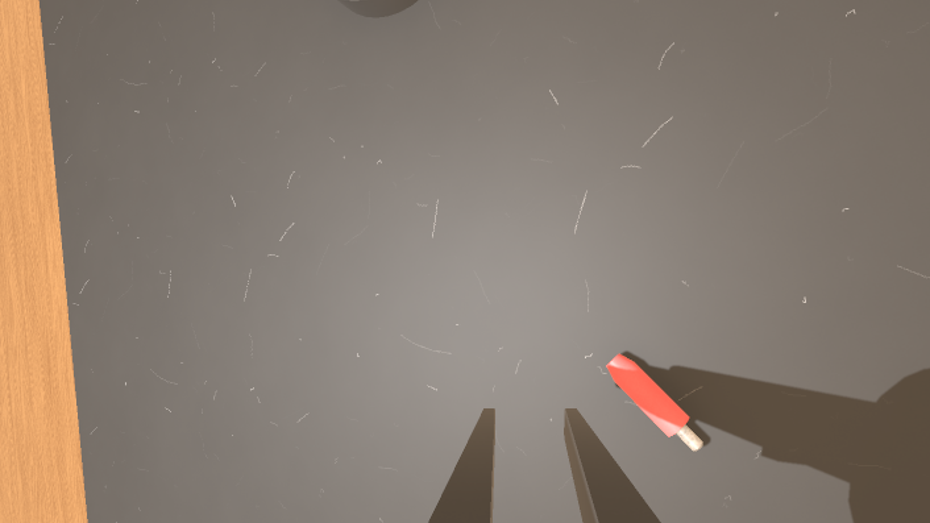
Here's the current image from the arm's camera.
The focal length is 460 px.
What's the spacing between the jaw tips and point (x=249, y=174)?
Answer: approximately 25.1 cm
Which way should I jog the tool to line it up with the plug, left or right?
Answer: right
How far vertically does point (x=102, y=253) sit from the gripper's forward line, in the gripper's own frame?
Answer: up: 2.1 cm
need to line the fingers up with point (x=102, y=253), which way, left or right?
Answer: left
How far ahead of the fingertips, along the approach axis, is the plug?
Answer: approximately 3.8 cm
